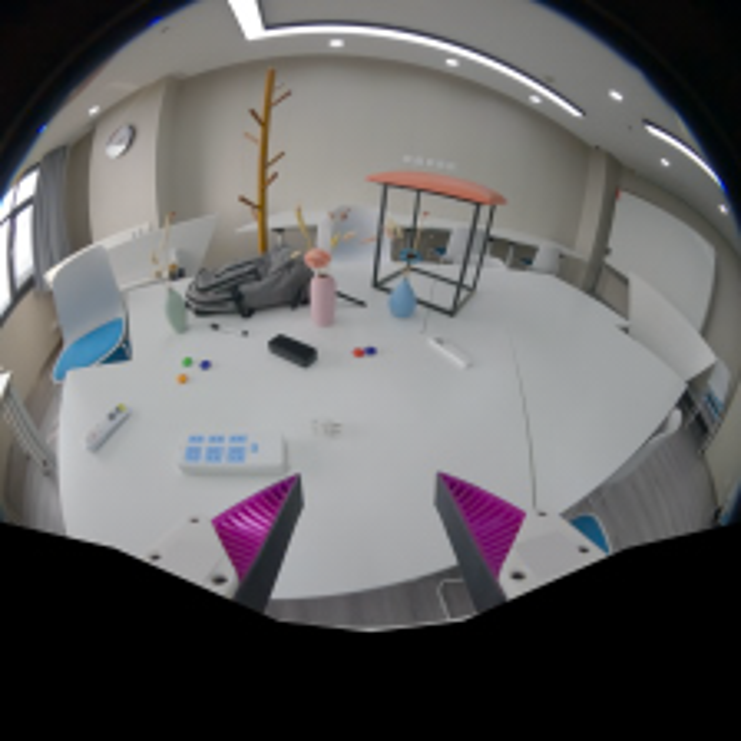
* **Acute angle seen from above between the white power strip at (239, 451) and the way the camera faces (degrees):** 75
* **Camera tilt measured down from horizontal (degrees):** 39
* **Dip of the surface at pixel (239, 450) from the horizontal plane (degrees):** 0
